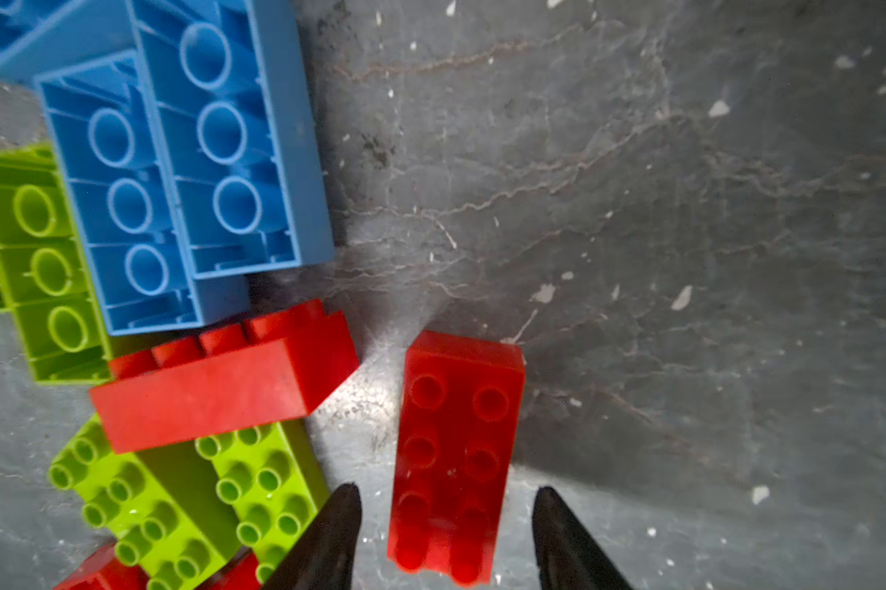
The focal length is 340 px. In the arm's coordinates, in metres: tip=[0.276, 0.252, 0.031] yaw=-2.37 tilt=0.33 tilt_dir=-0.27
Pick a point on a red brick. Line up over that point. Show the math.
Red brick: pixel (458, 450)
Where the gripper would land: (442, 501)
Gap right in the image ≈ 0.004 m
Gap up in the image ≈ 0.016 m
Image right, in the arm's axes = (cos(yaw), sin(yaw)) = (cos(-2.37), sin(-2.37)) = (-0.717, -0.697)
Image up, in the arm's axes = (-sin(yaw), cos(yaw)) = (0.697, -0.717)
Move = gap right · image right + gap up · image up = 0.004 · (-0.717, -0.697) + 0.016 · (0.697, -0.717) = (0.008, -0.014) m
Target = tip + move = (0.276, 0.252) + (0.008, -0.014) = (0.284, 0.238) m
Length of the move = √(0.008² + (-0.014)²) = 0.016 m
Lined up to begin with (within 0.02 m)? 0.016 < 0.02, so yes
